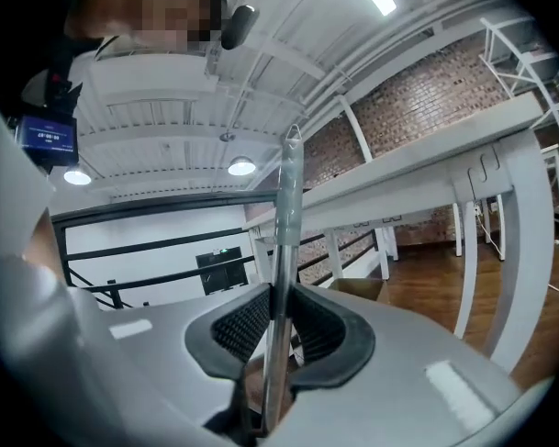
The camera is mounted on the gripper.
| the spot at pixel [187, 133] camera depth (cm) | 219.4 |
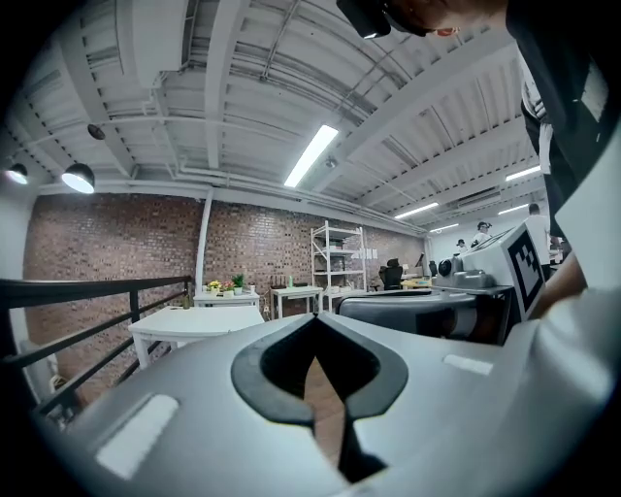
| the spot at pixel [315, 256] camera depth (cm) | 284.8 |
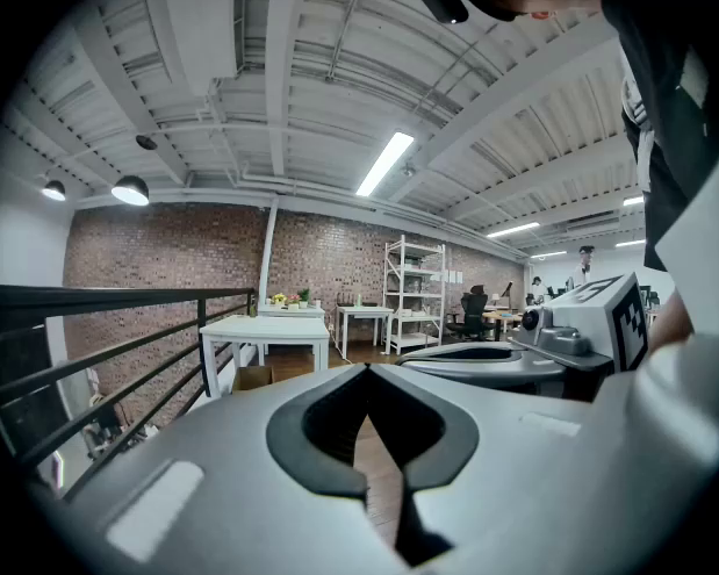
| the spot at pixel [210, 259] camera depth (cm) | 243.0 |
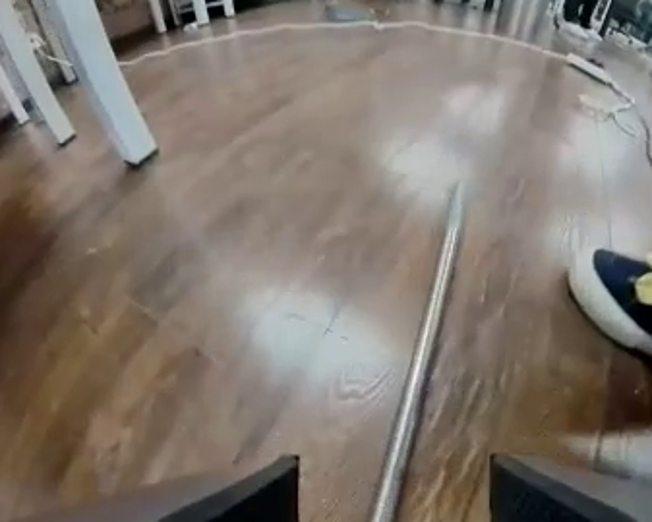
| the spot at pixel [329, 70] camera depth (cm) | 71.6 |
